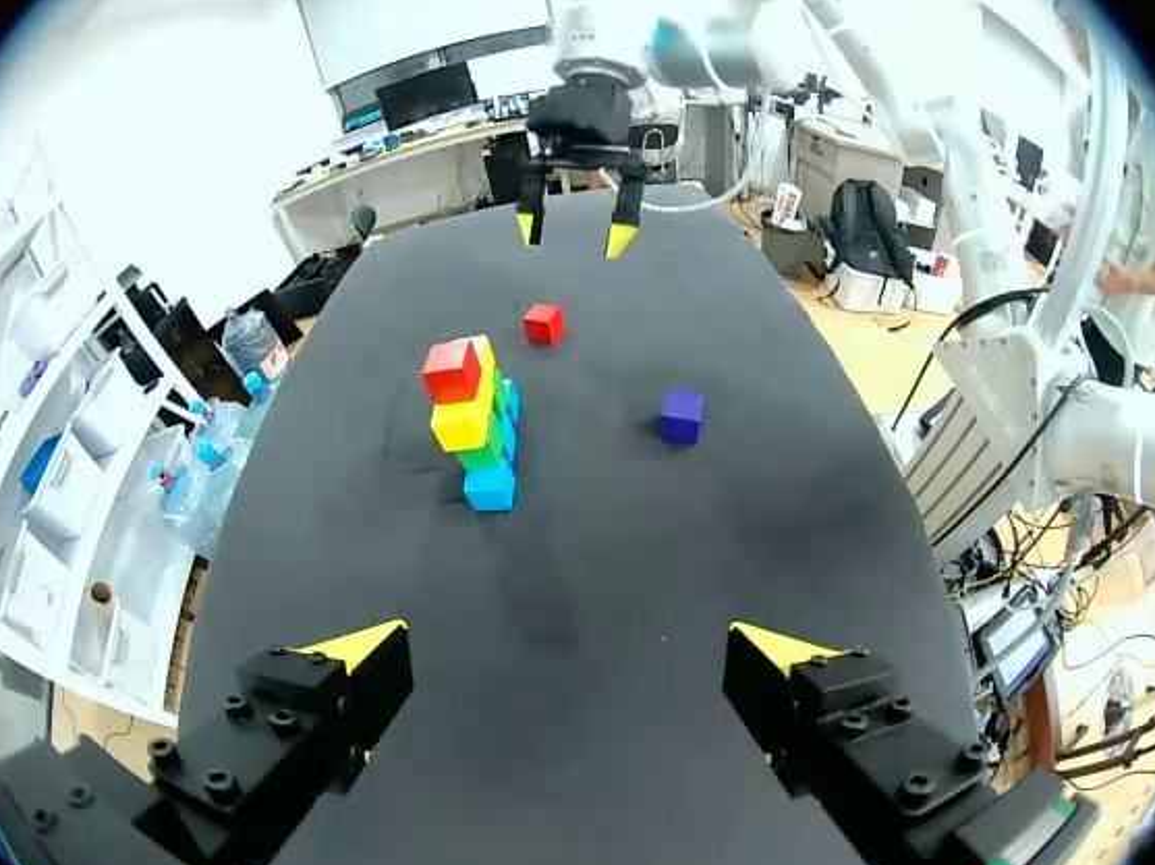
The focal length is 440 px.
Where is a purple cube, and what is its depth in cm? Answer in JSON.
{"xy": [681, 417], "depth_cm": 33.0}
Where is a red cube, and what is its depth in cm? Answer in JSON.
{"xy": [451, 372], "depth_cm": 26.7}
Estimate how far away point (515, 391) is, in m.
0.389
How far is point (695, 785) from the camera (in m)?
0.205
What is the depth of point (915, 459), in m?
0.567
